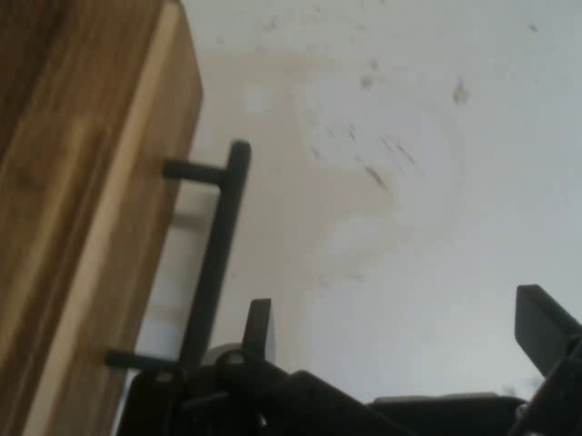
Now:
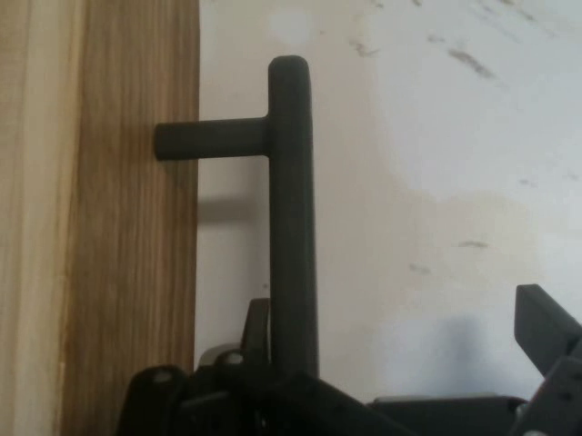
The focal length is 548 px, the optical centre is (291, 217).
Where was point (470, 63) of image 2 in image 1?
[376, 178]
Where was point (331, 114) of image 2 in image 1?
[293, 186]
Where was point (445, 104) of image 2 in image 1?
[358, 196]
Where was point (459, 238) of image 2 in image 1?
[349, 270]
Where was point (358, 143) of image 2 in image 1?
[305, 206]
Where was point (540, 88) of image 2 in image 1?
[411, 200]
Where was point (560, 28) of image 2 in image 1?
[429, 171]
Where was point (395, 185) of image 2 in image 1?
[320, 234]
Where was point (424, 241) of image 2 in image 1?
[329, 268]
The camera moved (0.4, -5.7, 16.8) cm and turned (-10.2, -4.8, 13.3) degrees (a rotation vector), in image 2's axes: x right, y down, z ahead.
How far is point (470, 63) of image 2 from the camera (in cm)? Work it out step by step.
Match in image 1: (376, 178)
Lens distortion: small
With the camera's turn undone = (376, 178) rotated by (10.2, 4.8, -13.3) degrees = (403, 52)
Shift in x = 403 - 470 = -67 px
Pixels from centre = 403 - 291 = 112 px
Depth = (focal length * move right - pixels from centre * move ahead) / shift = (548 * 0.4 - 112 * 16.8) / (-67) = (219.2 - 1881.6) / (-67) = -1662.4 / (-67) = 24.8 cm
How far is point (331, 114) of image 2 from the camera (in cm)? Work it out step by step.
Match in image 1: (293, 186)
Lens distortion: small
With the camera's turn undone = (293, 186) rotated by (10.2, 4.8, -13.3) degrees = (320, 82)
Shift in y = 82 - 114 = -32 px
Pixels from centre = 82 - 217 = -135 px
Depth = (focal length * move down - pixels from centre * move ahead) / shift = (548 * (-5.7) - (-135) * 16.8) / (-32) = (-3123.6 - (-2268)) / (-32) = -855.6 / (-32) = 26.7 cm
